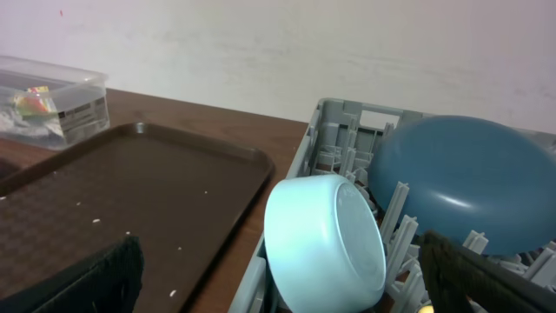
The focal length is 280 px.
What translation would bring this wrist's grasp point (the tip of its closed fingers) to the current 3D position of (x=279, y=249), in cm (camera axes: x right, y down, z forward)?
(0.3, 2.7, 8.9)

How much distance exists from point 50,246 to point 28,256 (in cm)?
1.8

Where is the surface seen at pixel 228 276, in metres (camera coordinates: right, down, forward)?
(-0.045, 0.118, 0.274)

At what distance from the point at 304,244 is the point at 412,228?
0.405ft

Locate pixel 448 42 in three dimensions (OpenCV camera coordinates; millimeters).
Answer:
(305, -200, 491)

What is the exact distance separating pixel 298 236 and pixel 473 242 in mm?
156

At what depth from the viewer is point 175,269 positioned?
0.275m

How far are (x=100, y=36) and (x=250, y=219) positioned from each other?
607mm

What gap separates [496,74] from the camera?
1.626 ft

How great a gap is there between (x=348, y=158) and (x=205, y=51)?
395mm

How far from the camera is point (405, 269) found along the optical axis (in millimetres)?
284

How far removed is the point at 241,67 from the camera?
1.979 ft

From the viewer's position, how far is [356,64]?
1.783ft

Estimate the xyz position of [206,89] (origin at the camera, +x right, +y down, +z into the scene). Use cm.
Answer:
(-15.9, -15.3, 64.8)

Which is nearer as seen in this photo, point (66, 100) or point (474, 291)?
point (474, 291)

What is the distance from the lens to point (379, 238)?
0.240 metres

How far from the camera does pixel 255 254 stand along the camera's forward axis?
188mm

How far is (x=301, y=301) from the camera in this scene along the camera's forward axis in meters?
0.182

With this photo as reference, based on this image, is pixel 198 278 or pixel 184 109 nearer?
pixel 198 278

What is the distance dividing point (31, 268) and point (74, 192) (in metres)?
0.117

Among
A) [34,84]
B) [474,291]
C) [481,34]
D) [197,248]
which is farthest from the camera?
[34,84]

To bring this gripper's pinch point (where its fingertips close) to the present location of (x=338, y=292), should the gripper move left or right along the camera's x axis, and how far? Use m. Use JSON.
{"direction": "right", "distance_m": 0.041}

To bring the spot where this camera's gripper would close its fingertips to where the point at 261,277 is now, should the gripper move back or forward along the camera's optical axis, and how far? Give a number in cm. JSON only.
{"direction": "forward", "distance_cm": 8.5}

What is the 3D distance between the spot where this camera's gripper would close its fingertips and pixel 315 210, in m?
0.101

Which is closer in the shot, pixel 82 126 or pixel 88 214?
pixel 88 214

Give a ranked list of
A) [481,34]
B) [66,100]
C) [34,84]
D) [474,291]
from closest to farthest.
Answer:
[474,291]
[66,100]
[481,34]
[34,84]

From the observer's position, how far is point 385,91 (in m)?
0.553
